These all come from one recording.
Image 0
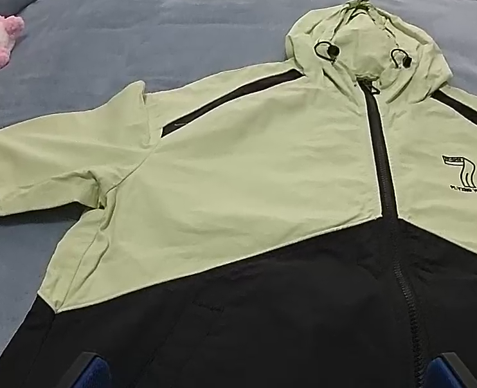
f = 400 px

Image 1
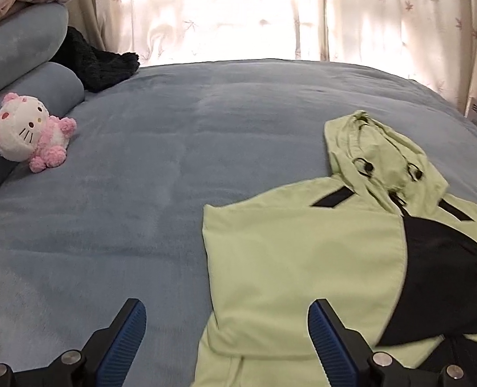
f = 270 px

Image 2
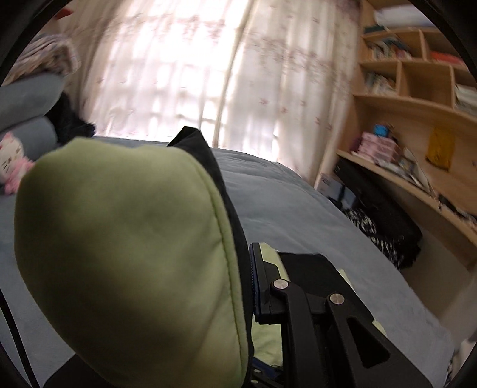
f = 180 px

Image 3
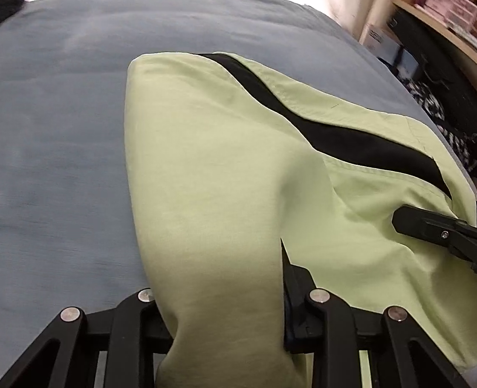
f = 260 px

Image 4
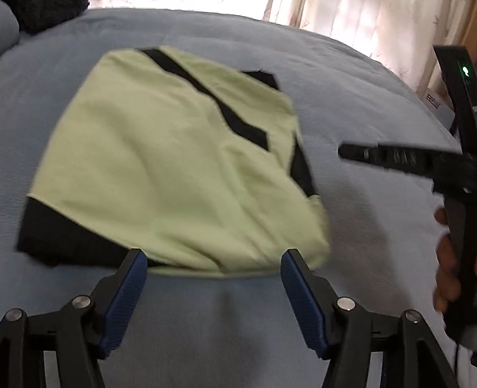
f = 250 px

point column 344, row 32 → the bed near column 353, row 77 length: 484 millimetres
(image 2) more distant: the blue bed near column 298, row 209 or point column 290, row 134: point column 290, row 134
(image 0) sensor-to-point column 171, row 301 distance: 281 millimetres
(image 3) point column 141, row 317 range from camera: 71 millimetres
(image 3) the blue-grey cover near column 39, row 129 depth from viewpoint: 341 millimetres
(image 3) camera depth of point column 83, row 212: 295 millimetres
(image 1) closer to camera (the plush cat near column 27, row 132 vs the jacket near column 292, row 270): the jacket
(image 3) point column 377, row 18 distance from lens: 1004 millimetres
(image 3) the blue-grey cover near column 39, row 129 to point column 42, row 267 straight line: 245 millimetres
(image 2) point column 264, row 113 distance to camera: 1147 millimetres
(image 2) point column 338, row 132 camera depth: 1152 millimetres
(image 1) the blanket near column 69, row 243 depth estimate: 342 millimetres
